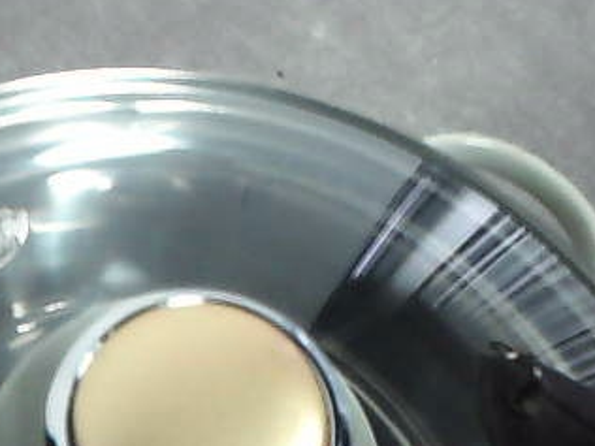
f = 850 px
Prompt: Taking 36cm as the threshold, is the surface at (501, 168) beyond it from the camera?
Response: No

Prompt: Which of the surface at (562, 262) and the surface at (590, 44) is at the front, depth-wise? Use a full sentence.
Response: Weighing the surface at (562, 262) against the surface at (590, 44) for camera distance, the nearer is the surface at (562, 262).

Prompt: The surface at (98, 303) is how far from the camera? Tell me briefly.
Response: The surface at (98, 303) sits 24.2cm from the camera.

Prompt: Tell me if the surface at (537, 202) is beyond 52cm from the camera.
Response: No

